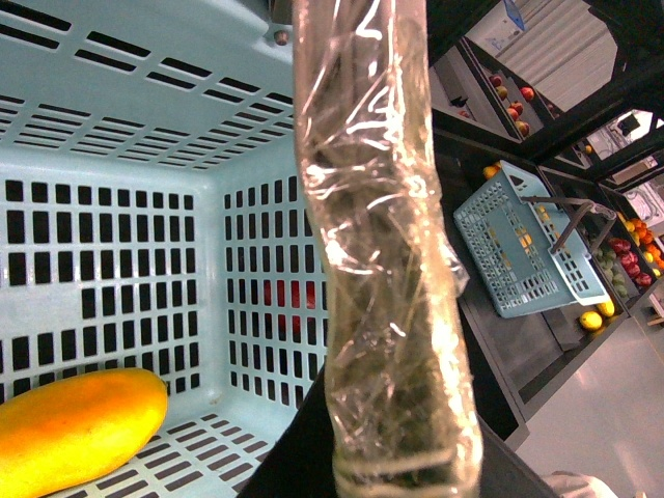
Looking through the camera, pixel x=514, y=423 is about 71.7 cm away.
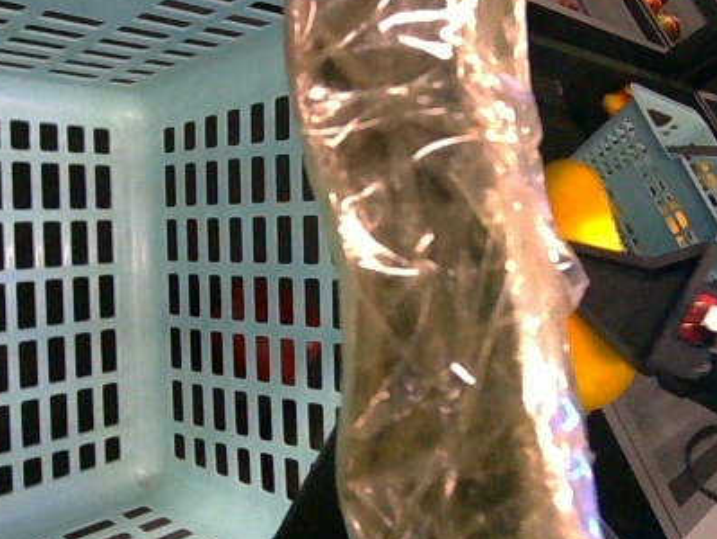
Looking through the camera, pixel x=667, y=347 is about 27.6 cm away.
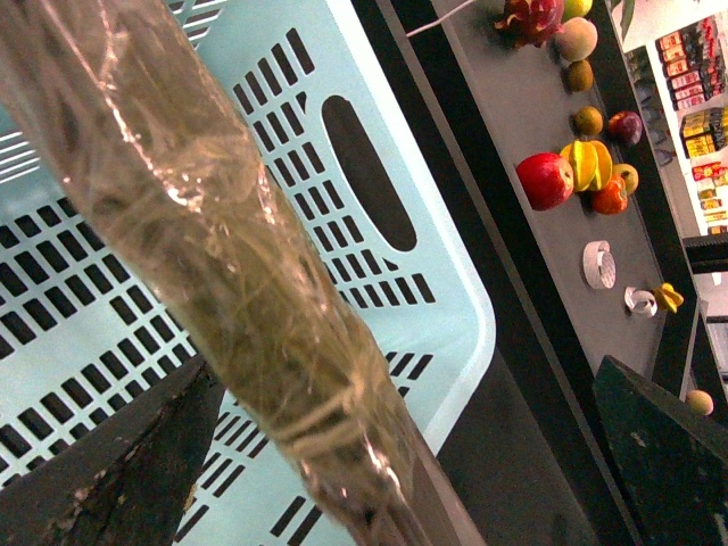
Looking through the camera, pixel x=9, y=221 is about 28.7 cm away.
